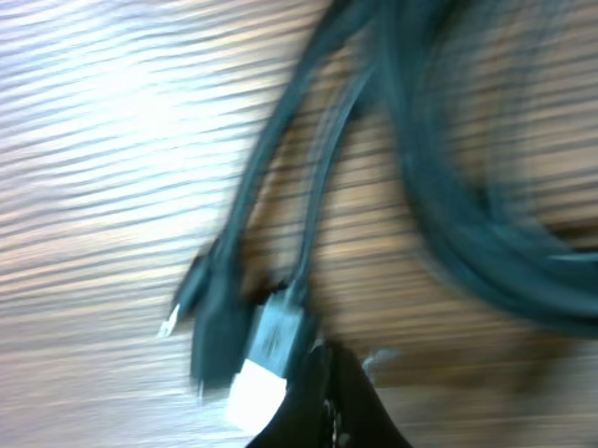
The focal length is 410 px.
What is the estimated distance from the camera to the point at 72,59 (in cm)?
9.6

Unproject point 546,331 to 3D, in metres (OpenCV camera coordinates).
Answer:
(0.056, 0.024, 0.086)

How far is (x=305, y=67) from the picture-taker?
0.084 m

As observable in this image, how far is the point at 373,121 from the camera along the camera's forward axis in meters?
0.084

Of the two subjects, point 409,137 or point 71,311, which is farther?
point 71,311

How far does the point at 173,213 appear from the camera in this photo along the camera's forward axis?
9.9 cm

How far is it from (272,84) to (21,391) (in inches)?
4.49

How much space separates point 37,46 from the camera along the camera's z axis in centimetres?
9.7

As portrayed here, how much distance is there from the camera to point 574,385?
0.286 ft

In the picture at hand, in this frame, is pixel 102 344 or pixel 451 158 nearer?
pixel 451 158

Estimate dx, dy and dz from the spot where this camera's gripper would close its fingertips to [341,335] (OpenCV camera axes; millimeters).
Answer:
(2, -7, 2)

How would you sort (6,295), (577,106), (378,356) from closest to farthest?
(577,106), (378,356), (6,295)

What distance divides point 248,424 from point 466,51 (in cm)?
10.4

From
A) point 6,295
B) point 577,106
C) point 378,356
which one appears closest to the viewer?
point 577,106

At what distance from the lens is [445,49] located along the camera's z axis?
0.077 meters

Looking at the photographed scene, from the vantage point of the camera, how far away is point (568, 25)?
0.071m

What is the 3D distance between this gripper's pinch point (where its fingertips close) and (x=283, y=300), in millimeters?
20

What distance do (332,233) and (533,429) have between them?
0.225 feet

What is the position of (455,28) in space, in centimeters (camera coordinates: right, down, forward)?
(3.0, -3.8, 7.6)

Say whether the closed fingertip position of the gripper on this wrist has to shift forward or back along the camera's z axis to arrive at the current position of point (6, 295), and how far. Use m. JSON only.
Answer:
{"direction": "forward", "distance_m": 0.022}

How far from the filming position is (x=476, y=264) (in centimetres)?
8.5

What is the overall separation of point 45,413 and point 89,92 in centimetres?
9.3

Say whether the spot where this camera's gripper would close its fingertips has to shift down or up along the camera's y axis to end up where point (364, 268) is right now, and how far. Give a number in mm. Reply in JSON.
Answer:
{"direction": "up", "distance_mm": 24}

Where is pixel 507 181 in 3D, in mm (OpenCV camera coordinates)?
(43, -9, 80)

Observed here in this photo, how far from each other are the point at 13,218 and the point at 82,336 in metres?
0.035

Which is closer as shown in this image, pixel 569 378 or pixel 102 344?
pixel 569 378

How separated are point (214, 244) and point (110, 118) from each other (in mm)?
37
